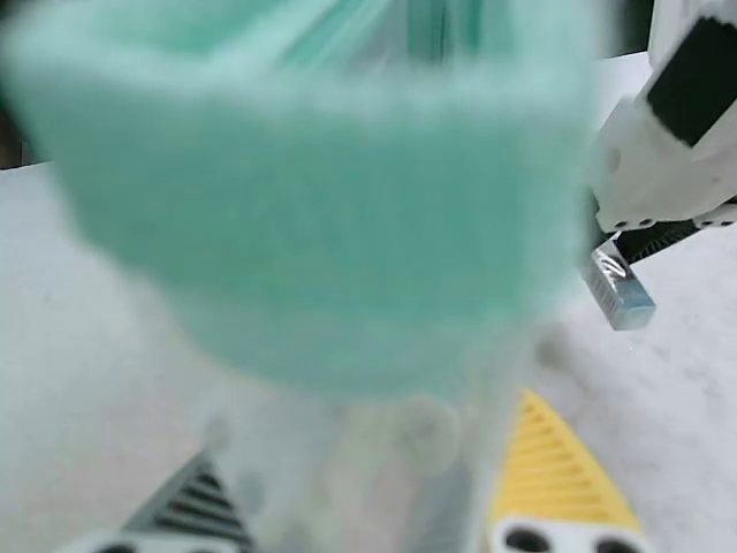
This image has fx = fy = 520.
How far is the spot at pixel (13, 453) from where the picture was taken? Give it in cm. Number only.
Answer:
24.9
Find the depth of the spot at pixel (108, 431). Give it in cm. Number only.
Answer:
25.5
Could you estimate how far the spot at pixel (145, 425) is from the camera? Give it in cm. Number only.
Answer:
25.5
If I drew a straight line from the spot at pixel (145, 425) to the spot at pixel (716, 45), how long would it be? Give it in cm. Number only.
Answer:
27.3
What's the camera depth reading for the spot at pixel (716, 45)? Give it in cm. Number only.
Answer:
15.0
